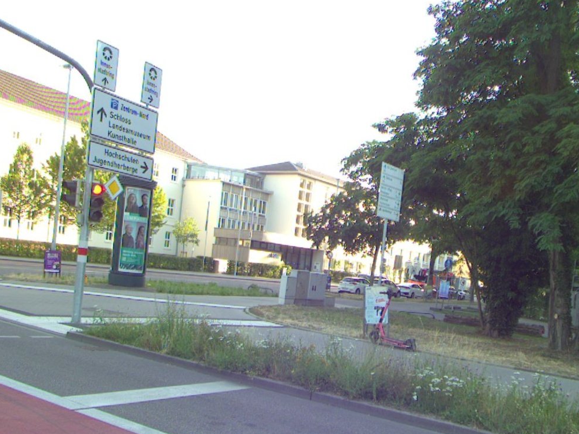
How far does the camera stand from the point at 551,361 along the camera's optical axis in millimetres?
13559

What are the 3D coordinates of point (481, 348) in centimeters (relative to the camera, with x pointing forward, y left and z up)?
(1435, -484, -318)

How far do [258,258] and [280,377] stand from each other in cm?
5718

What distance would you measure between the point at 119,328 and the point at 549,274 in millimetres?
15194

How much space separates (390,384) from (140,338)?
501cm

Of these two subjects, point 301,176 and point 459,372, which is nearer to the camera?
point 459,372

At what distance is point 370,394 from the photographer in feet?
25.4

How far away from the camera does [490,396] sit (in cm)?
729

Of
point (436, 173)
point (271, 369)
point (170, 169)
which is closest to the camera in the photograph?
point (271, 369)

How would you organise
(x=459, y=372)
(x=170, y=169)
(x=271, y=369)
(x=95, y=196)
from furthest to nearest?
(x=170, y=169) > (x=95, y=196) > (x=271, y=369) > (x=459, y=372)

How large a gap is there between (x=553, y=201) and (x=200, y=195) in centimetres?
6433

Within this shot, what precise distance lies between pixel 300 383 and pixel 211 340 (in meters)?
2.04

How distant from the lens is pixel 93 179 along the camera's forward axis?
49.0m

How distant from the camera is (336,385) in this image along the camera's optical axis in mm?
8080

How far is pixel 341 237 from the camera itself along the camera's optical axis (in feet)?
123

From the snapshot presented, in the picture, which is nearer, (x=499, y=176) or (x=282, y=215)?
(x=499, y=176)

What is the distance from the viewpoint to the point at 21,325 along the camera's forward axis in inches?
462

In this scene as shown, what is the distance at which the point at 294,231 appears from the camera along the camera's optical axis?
78882mm

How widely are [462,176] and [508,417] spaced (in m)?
11.9

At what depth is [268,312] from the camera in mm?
17959

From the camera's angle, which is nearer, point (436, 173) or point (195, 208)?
point (436, 173)

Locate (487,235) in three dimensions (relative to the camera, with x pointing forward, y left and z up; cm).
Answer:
(1997, -681, -65)

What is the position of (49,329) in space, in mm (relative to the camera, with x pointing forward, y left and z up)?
(11573, 4830, -2178)
